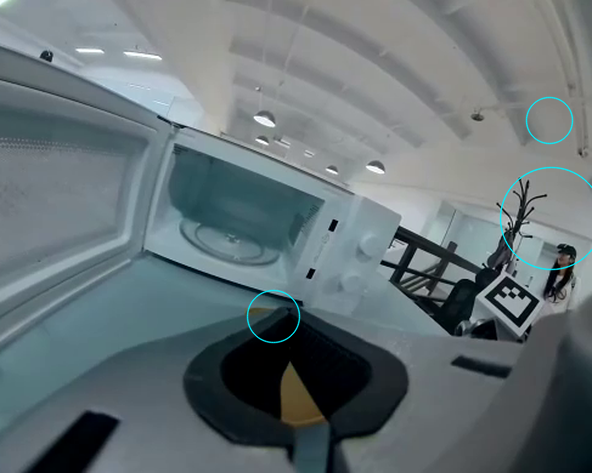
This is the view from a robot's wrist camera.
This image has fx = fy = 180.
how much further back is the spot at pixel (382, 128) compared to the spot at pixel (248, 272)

3.9 m

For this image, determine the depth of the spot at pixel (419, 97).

2.8 m

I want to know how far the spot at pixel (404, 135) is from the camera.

4.2 m

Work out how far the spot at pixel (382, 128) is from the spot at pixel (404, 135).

0.6 m

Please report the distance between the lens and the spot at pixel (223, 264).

0.3 m

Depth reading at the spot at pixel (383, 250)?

0.3 m

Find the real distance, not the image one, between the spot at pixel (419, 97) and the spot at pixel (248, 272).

4.6 m

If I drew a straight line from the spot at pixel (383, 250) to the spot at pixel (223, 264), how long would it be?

0.3 m

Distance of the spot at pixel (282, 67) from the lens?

3.2 m

